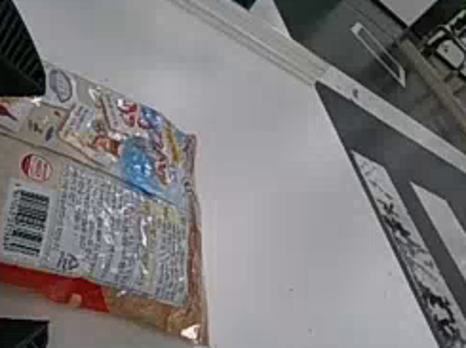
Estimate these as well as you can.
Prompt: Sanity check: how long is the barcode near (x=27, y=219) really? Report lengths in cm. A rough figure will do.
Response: 3

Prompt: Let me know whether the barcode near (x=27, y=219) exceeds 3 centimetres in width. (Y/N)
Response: N.

